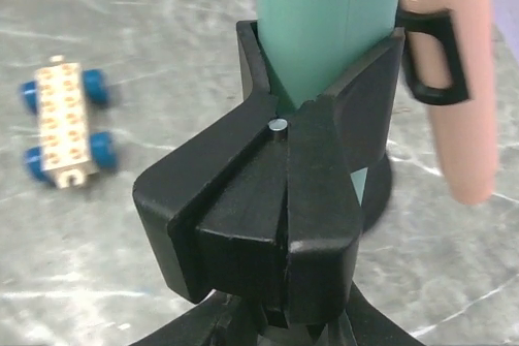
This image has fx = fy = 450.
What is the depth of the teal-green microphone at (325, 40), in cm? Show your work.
Actual size ≈ 3.0 cm
Opposite edges: (259, 40), (380, 40)
Apparent size = 380 - 259 = 121 px
Distance from the camera = focal length · actual size / apparent size = 450 · 3.0 / 121 = 11.2 cm
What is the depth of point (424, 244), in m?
0.348
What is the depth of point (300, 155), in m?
0.090
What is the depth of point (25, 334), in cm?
31.2
